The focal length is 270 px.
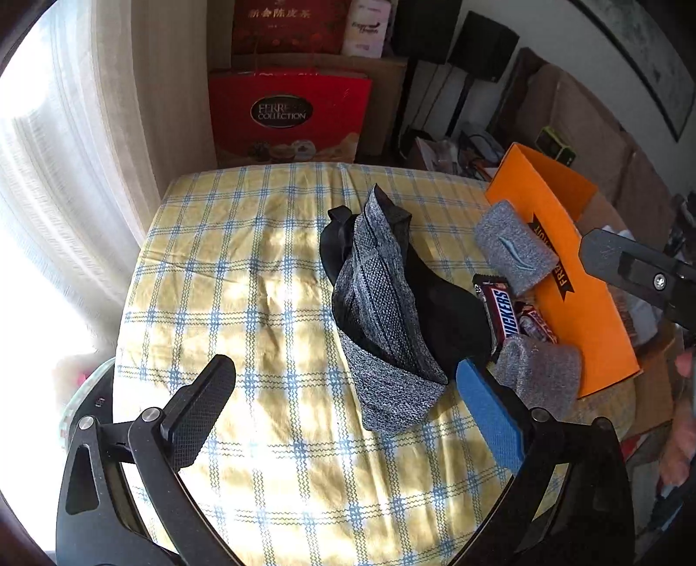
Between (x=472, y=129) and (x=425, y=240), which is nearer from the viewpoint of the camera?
(x=425, y=240)

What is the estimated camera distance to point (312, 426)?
5.93 inches

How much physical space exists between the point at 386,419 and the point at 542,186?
265mm

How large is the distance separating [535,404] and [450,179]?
0.29 metres

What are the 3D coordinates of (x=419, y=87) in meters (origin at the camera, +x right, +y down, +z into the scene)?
(0.261, -0.676, 0.739)

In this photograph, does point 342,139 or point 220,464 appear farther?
point 342,139

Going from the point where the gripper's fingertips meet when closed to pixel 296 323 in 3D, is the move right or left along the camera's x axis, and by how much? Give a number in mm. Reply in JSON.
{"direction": "left", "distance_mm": 34}

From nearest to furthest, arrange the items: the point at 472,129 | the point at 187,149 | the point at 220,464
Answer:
1. the point at 220,464
2. the point at 187,149
3. the point at 472,129

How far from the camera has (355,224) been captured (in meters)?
0.21

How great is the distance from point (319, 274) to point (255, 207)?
0.10m

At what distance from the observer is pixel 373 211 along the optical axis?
198 mm

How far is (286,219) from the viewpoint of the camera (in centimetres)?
24.2

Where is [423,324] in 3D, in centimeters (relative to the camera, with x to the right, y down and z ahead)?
(5.7, 3.2, 18.9)

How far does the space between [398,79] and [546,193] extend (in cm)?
44.8

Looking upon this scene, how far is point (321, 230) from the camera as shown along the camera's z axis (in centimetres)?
23.9

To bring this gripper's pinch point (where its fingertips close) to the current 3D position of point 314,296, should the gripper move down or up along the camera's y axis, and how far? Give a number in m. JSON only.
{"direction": "up", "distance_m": 0.023}

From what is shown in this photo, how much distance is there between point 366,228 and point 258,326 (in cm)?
10.6

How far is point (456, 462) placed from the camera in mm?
143

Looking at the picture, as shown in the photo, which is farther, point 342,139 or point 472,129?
point 472,129

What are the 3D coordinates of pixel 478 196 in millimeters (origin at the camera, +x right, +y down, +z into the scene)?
(181, -115, 322)

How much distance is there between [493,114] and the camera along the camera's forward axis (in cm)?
81.5

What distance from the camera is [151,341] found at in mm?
161

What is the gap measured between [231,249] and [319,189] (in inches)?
4.42

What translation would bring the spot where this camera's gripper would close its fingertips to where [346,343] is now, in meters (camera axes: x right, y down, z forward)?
(0.001, 0.003, 0.028)

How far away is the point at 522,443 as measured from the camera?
53 millimetres

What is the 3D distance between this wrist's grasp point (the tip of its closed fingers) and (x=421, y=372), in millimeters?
64

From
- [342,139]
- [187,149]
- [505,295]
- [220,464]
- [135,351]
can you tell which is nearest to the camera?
[220,464]
